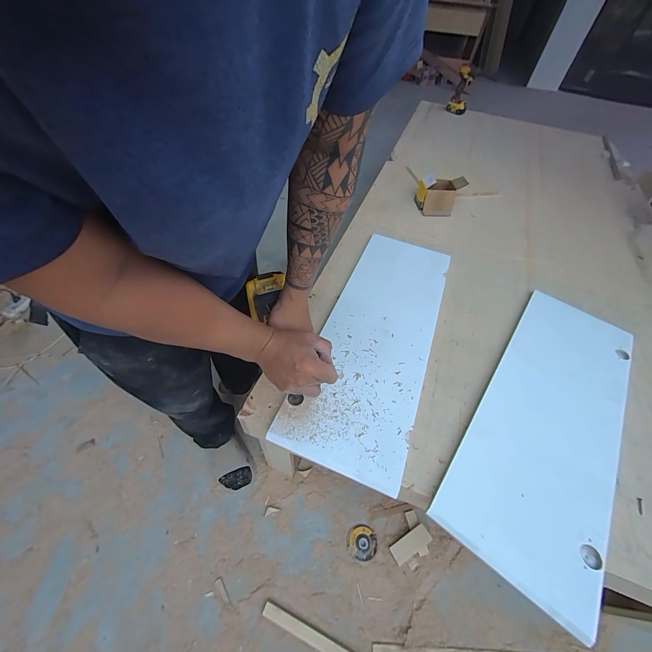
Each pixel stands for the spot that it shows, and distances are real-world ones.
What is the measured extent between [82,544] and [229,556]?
17.12 inches

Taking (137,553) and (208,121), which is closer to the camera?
(208,121)

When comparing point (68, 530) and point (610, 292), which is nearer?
point (68, 530)

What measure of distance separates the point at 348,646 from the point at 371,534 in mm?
257

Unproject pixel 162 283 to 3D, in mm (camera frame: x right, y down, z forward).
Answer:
(-162, -43, 294)

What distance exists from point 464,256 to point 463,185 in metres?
0.359

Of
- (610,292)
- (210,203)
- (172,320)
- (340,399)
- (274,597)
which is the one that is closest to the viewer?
(210,203)

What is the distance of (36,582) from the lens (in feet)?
2.693

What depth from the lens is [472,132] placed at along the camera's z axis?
177.0cm

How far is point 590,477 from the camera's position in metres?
0.606

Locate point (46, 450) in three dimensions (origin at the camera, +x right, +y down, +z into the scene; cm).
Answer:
(-96.6, 42.9, 102.2)

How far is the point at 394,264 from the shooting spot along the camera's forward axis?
38.88 inches

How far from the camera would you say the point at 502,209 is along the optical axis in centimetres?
126.4

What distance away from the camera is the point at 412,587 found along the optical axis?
858 millimetres

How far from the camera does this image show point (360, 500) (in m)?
0.991

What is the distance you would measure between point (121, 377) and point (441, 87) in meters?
2.421

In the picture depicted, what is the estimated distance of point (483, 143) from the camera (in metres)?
1.669

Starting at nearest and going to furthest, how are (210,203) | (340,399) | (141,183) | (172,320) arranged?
(141,183) < (210,203) < (172,320) < (340,399)

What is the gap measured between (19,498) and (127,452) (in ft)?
0.997

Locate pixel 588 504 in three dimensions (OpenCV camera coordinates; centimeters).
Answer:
(50.4, 34.3, 56.7)

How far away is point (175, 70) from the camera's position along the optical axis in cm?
14.9

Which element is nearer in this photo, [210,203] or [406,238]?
[210,203]

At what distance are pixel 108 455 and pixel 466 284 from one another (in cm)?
134.5
